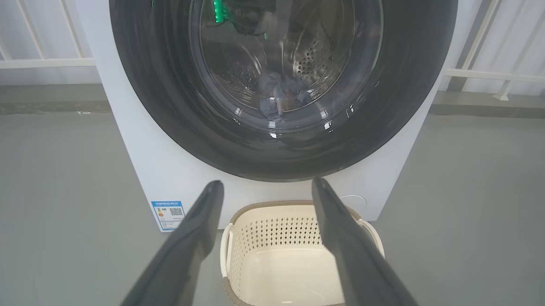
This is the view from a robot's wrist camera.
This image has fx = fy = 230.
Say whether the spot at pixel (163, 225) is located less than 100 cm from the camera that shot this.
yes
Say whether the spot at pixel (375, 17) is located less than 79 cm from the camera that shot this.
yes
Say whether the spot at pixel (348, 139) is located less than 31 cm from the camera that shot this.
no
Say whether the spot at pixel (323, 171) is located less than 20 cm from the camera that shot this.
no
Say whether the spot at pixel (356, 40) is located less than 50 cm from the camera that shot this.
yes
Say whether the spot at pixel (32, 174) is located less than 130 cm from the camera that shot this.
yes
